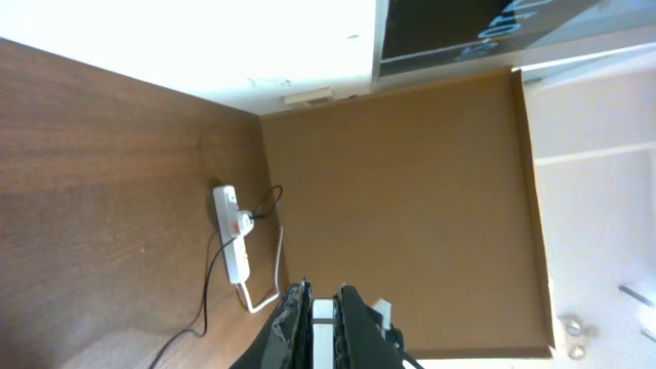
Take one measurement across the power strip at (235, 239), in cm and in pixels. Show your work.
Actual size ≈ 20.5 cm
Edges: (226, 186), (243, 281)
Size in pixels = √((243 - 226)² + (281 - 186)²) = 97 px
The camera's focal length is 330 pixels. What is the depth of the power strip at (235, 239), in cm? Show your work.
Depth = focal length × actual size / size in pixels = 330 × 20.5 / 97 = 69.7 cm
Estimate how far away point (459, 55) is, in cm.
92.6
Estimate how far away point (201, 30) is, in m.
0.370
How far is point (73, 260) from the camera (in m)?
0.352
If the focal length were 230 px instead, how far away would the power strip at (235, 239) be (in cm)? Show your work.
Depth = focal length × actual size / size in pixels = 230 × 20.5 / 97 = 48.6 cm
